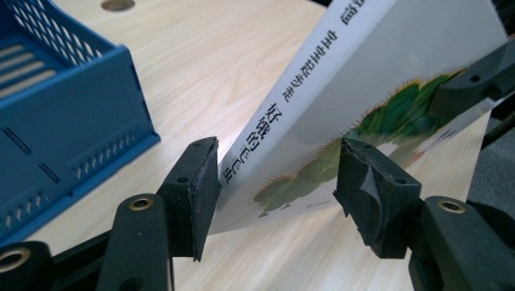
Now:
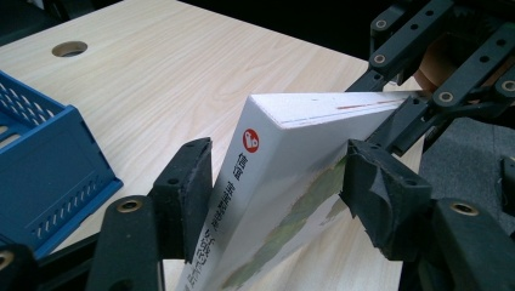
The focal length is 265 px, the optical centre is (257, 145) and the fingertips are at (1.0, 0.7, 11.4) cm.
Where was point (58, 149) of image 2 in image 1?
[106, 90]
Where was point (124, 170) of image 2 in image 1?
[162, 126]
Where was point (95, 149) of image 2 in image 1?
[139, 97]
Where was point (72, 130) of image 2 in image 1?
[120, 72]
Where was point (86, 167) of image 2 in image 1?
[129, 115]
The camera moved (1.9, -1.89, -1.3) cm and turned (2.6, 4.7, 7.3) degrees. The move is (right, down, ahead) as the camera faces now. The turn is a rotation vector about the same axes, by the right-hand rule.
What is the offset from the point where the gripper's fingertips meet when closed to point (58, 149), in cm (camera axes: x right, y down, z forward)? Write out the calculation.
Same point in image 1: (106, 90)
Lens distortion: small
Without the rotation = (106, 90) rotated by (-2.6, -4.7, -7.3) degrees = (72, 122)
Shift in y = 122 − 149 = -27 px
Pixels from centre = 122 − 145 = -23 px
Depth = (focal length × move down − pixels from centre × move ahead) ÷ shift = (265 × (-1.89) − (-23) × (-1.3)) ÷ (-27) = (-500.85 − 29.9) ÷ (-27) = -530.75 ÷ (-27) = 19.7 cm
Right of the camera = (x − centre x) × depth ÷ focal length = (58 − 257) × 19.7 ÷ 265 = -14.8 cm
Down from the camera = (y − centre y) × depth ÷ focal length = (149 − 145) × 19.7 ÷ 265 = 0.3 cm
Offset = (right, down, depth) − fingertips = (-14.8, 0.3, 19.7) − (1.0, 0.7, 11.4) = (-15.8, -0.4, 8.3) cm
Would the fingertips close on that exact spot? no
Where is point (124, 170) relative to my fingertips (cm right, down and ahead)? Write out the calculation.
Same point in image 1: (162, 126)
Lens distortion: small
Without the rotation = (162, 126) rotated by (-2.6, -4.7, -7.3) degrees = (136, 152)
Shift in y = 152 − 170 = -18 px
Pixels from centre = 152 − 145 = 7 px
Depth = (focal length × move down − pixels from centre × move ahead) ÷ shift = (265 × (-1.89) − 7 × (-1.3)) ÷ (-18) = (-500.85 − (-9.1)) ÷ (-18) = -491.75 ÷ (-18) = 27.3 cm
Right of the camera = (x − centre x) × depth ÷ focal length = (124 − 257) × 27.3 ÷ 265 = -13.7 cm
Down from the camera = (y − centre y) × depth ÷ focal length = (170 − 145) × 27.3 ÷ 265 = 2.6 cm
Offset = (right, down, depth) − fingertips = (-13.7, 2.6, 27.3) − (1.0, 0.7, 11.4) = (-14.7, 1.9, 15.9) cm
Would the fingertips close on that exact spot? no
